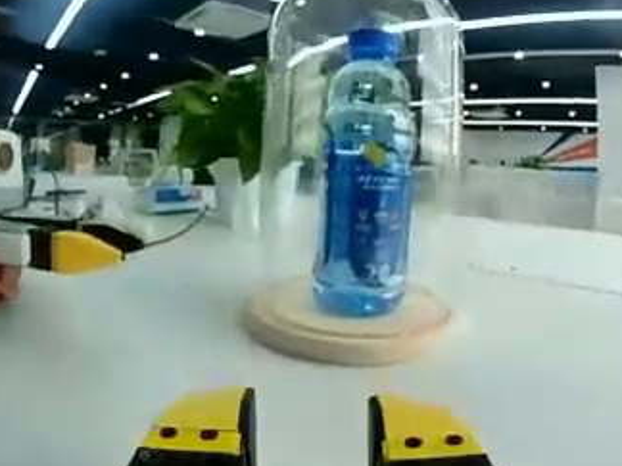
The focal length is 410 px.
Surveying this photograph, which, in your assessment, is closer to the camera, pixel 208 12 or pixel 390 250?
pixel 390 250

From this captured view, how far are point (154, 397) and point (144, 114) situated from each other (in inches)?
199.00

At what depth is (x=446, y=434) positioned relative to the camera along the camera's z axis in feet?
0.267

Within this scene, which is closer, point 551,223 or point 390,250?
point 390,250

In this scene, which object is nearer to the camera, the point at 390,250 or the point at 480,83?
the point at 390,250

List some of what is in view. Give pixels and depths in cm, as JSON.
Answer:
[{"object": "potted plant", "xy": [227, 123], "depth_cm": 66.6}]

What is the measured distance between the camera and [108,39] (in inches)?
168.35

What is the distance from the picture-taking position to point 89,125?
4.540 meters

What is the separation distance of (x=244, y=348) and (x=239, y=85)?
529 millimetres

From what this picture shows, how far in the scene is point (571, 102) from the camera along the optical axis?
4.336 m

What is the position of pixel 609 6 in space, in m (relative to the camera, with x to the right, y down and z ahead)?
(2.905, -2.105, 2.670)

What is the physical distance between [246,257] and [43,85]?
5594 millimetres

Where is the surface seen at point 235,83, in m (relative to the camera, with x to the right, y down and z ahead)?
(-0.133, -0.259, 0.666)

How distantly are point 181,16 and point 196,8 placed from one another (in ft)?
1.096

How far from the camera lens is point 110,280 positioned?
0.377 metres

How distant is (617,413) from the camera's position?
0.517ft

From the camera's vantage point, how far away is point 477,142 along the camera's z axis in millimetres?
4873

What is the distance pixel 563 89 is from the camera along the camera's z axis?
433.7 centimetres
